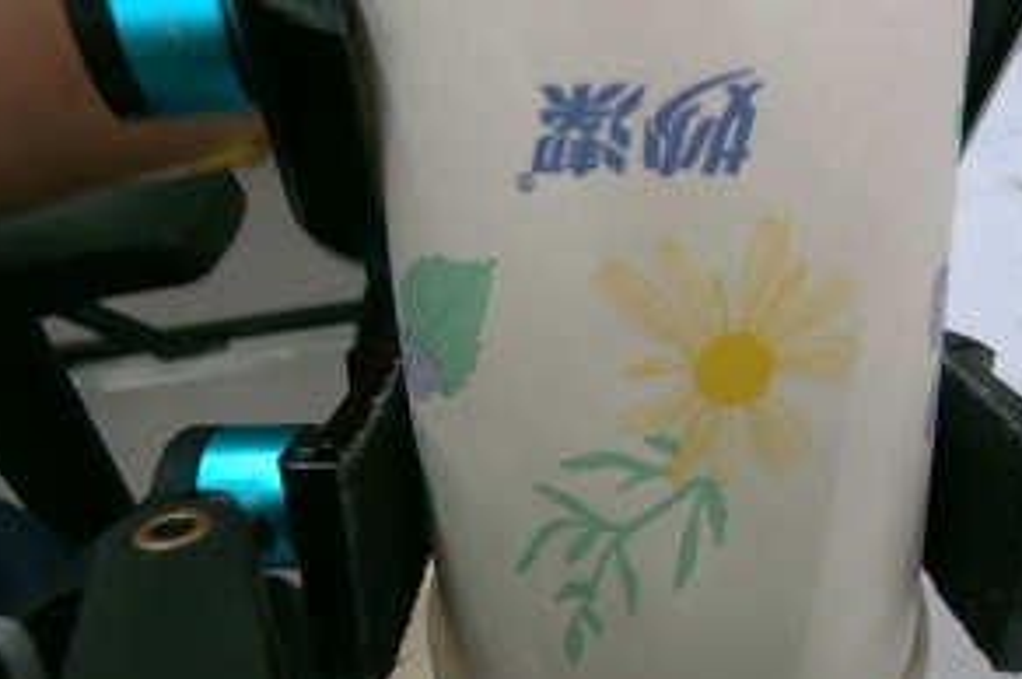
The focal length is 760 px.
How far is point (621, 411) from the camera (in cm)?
7.2
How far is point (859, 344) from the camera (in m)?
0.073
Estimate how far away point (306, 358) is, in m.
1.364
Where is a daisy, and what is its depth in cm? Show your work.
Pixel: (729, 365)
Edge pixels: (631, 375), (845, 335)
Span in the image = √((845 - 631)² + (375 - 335)²) = 218 px
Actual span ≈ 2.0 cm
Depth = focal length × actual span / span in the image = 760 × 2.0 / 218 = 7.0 cm
